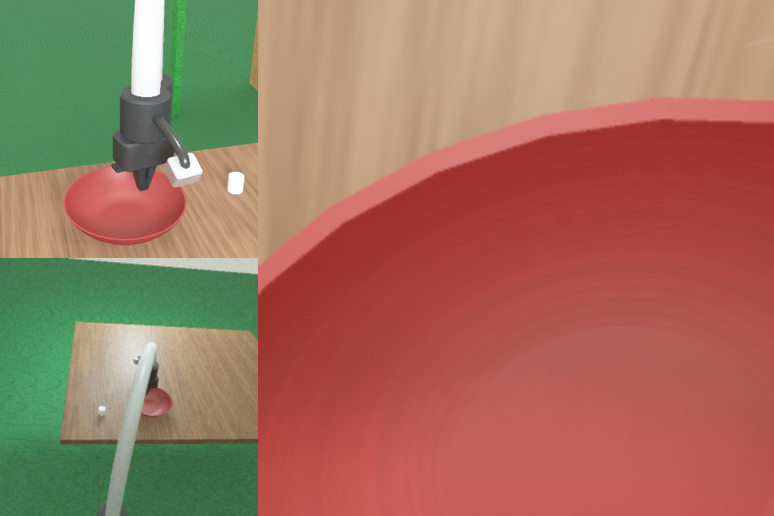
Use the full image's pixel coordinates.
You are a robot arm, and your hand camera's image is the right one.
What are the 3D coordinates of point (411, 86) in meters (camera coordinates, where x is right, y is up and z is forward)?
(-0.020, 0.033, 0.148)

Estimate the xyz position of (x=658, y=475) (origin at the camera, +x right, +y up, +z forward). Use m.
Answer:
(0.034, -0.052, 0.178)

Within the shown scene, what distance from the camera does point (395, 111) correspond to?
0.15m

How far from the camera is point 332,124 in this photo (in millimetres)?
150

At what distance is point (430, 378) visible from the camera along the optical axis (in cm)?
16.6

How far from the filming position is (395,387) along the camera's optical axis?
163mm

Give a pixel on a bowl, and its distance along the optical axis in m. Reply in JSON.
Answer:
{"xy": [620, 427], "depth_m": 0.173}

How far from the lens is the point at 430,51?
14.5cm

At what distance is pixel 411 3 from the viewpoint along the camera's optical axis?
0.466 ft

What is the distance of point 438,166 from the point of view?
108mm

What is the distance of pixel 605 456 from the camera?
17.6cm
